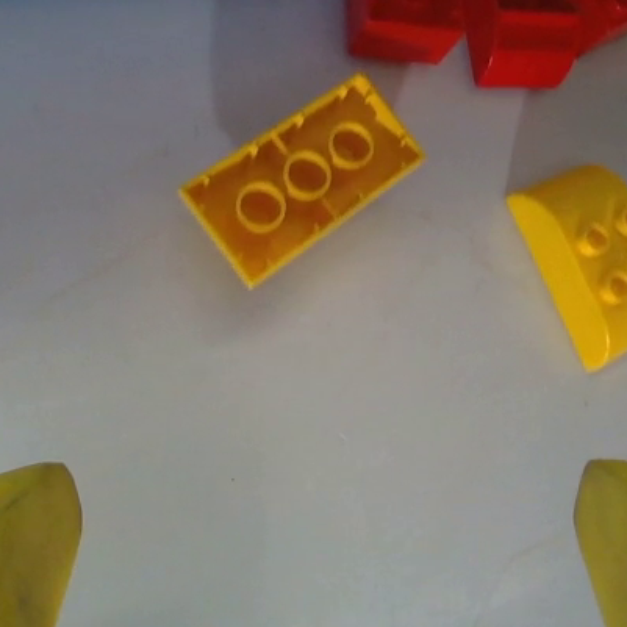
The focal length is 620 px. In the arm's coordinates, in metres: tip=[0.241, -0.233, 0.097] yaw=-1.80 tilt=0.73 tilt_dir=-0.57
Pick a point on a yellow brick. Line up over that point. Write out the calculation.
Yellow brick: at (300, 179)
Spot straight below the gripper: (243, 456)
Offset right in the picture: about 0.012 m
Offset up in the picture: about 0.074 m
Picture right, in the arm's axes = (cos(yaw), sin(yaw)) = (cos(-1.80), sin(-1.80)) = (-0.227, -0.974)
Picture up, in the arm's axes = (-sin(yaw), cos(yaw)) = (0.974, -0.227)
Move = offset right * picture right + offset up * picture up = 0.012 * (-0.227, -0.974) + 0.074 * (0.974, -0.227) = (0.069, -0.028) m
Goal = tip + move = (0.241, -0.233) + (0.069, -0.028) = (0.310, -0.261) m
Length of the move = sqrt(0.069^2 + (-0.028)^2) = 0.074 m
Lined up before the move (within 0.02 m)? 0.074 >= 0.02, so no
